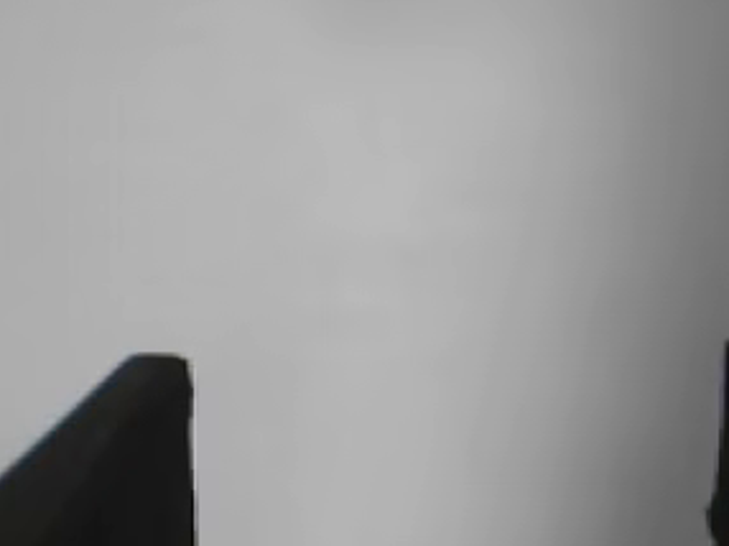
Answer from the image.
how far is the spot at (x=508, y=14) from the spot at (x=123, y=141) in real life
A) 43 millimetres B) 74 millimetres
B
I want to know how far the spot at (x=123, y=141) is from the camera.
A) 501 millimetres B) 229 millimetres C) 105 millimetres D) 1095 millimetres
B
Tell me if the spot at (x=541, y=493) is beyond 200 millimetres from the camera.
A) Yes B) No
A
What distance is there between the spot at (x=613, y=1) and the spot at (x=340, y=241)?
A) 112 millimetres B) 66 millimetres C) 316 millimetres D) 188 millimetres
B
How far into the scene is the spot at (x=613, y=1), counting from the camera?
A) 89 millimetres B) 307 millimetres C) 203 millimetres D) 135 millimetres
C
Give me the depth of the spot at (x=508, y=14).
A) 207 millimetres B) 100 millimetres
A
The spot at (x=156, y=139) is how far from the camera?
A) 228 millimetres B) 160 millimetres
A
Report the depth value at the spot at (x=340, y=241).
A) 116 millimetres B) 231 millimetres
B
